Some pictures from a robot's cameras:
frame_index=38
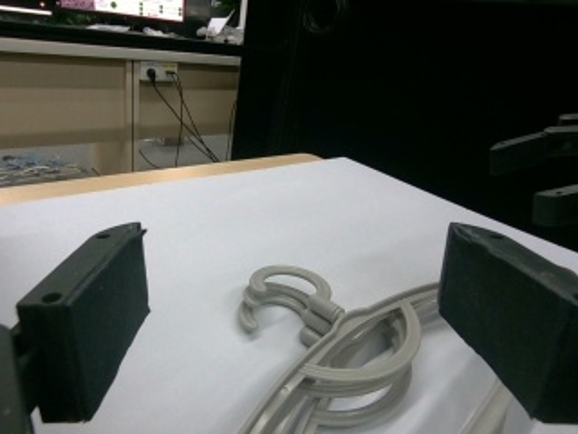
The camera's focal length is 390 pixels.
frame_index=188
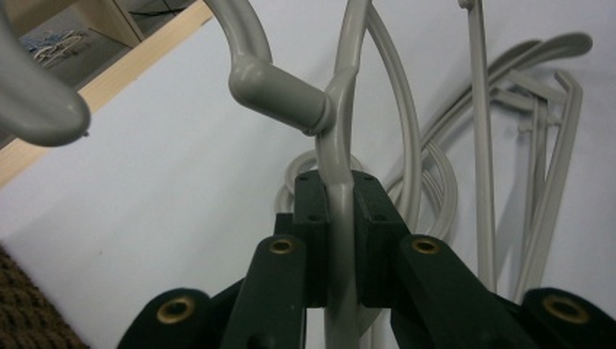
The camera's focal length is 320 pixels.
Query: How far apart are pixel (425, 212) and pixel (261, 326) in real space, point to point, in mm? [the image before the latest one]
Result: 369 millimetres.
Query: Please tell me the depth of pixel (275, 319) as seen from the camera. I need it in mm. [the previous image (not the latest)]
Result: 320 millimetres.
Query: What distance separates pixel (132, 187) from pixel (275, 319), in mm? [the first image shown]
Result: 293 millimetres.
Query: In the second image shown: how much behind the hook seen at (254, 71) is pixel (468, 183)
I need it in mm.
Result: 178 millimetres.
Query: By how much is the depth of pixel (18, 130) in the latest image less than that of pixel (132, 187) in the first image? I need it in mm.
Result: 422 millimetres.
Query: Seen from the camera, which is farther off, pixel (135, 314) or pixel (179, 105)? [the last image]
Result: Pixel (179, 105).
